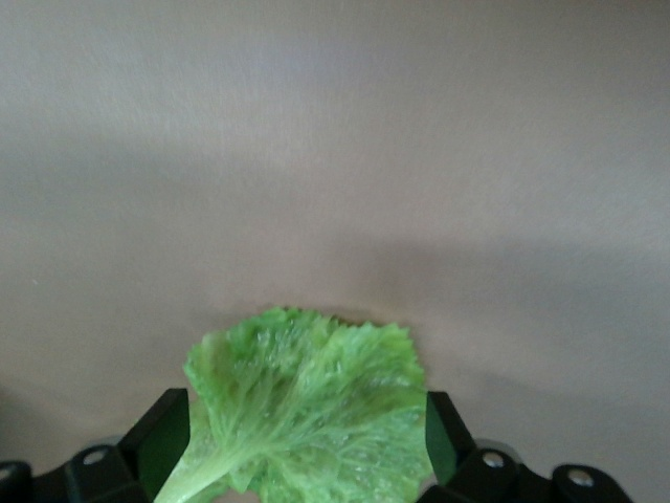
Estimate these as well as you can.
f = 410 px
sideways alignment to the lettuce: Left by 0.2 centimetres.
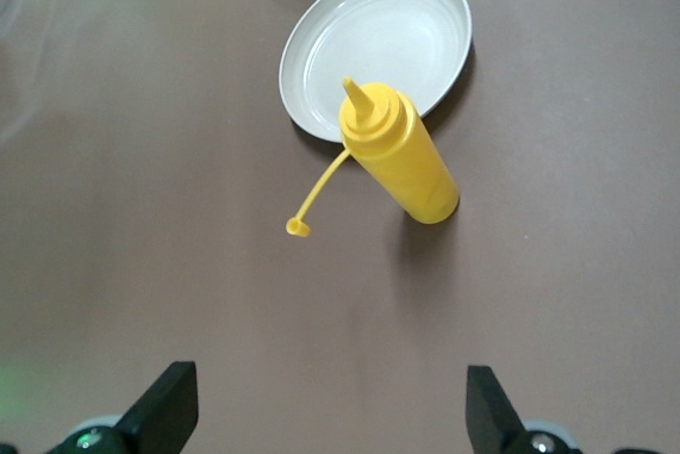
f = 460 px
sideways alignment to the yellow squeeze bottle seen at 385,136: Right by 2.3 centimetres.
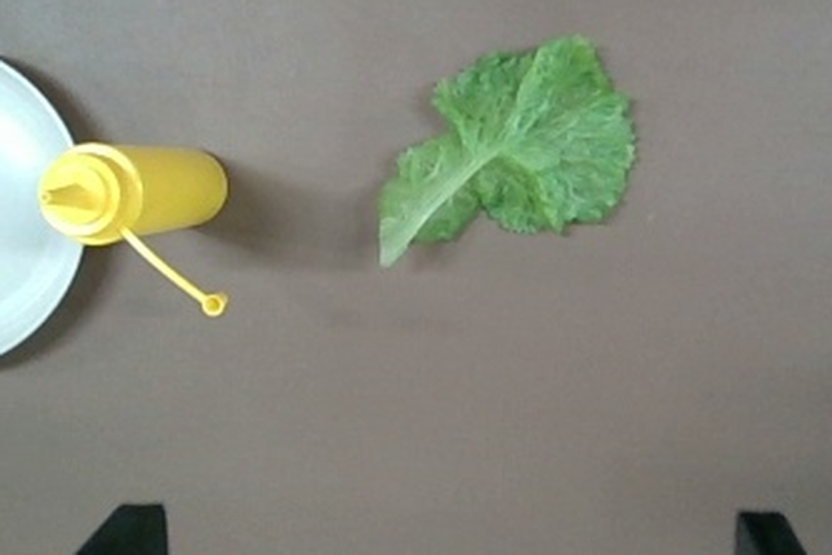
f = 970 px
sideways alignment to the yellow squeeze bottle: Left by 17.8 centimetres.
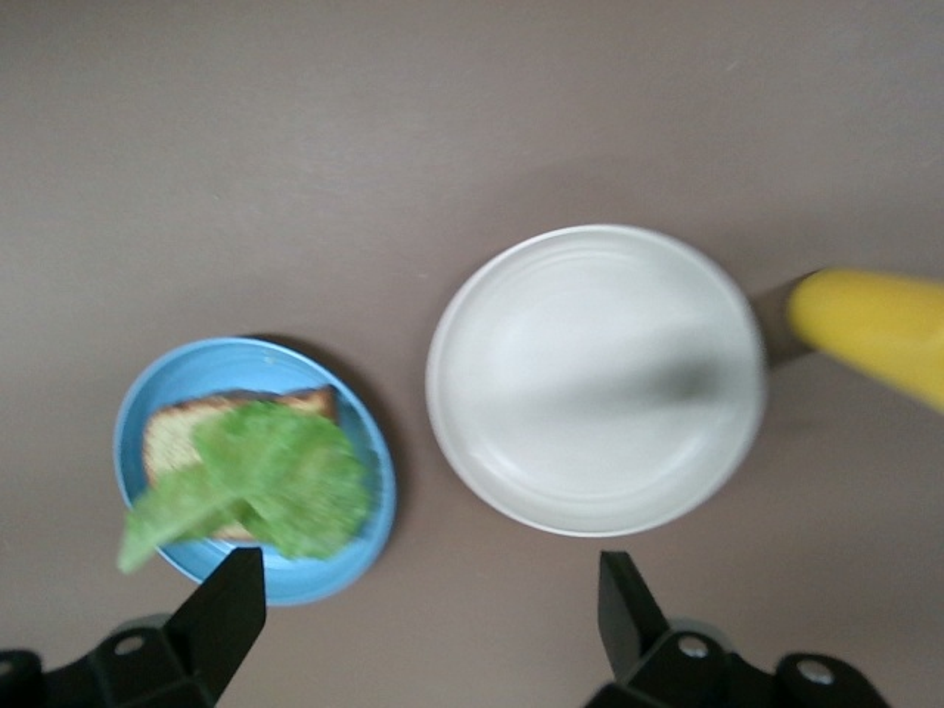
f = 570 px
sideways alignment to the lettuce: Left by 11.3 centimetres.
